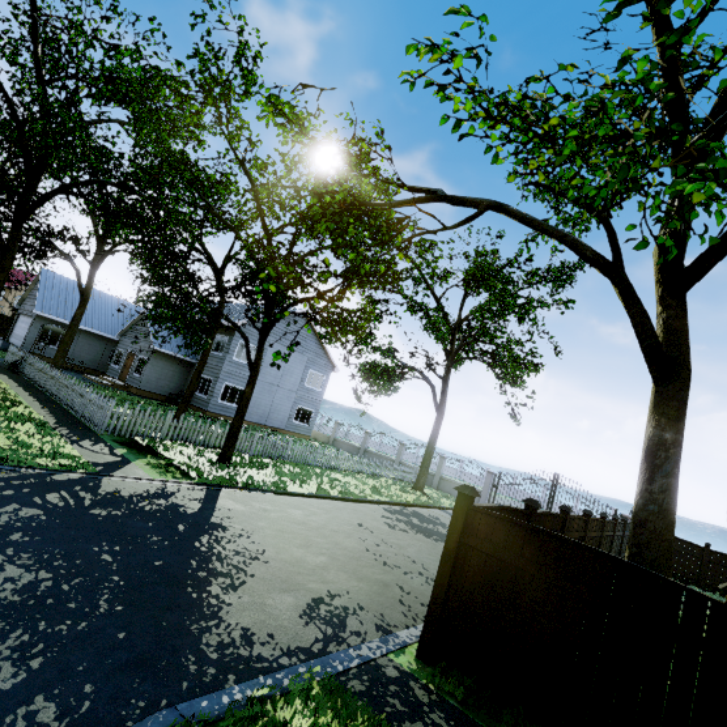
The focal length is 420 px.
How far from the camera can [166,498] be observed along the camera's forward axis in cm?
900

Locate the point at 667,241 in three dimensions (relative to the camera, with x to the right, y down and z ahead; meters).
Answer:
(3.13, -1.27, 4.41)

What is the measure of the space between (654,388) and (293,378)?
87.7 ft

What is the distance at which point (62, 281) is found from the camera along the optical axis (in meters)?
31.7

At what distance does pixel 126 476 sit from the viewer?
9.56m

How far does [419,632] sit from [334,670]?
7.36 feet

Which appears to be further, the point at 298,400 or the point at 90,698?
the point at 298,400

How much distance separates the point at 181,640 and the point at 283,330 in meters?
27.2

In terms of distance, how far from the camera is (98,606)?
181 inches

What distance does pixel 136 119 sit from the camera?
16.2 m

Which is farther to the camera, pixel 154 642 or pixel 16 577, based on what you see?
pixel 16 577

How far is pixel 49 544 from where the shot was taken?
18.1 feet

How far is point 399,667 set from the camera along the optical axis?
17.6 feet

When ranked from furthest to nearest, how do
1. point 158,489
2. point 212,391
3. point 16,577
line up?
point 212,391, point 158,489, point 16,577

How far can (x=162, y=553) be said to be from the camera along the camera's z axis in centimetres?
635

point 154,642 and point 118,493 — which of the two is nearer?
point 154,642

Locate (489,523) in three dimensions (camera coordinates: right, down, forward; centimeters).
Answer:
(169, 217, 577)

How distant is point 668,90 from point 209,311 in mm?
12326

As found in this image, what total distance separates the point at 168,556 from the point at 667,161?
9.35 m

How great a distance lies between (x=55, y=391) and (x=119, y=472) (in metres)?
9.59

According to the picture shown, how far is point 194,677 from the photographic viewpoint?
13.1ft

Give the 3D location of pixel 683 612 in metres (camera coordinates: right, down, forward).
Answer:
(3.26, 2.55, 4.44)

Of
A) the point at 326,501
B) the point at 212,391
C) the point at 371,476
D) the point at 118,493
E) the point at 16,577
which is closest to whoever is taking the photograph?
the point at 16,577
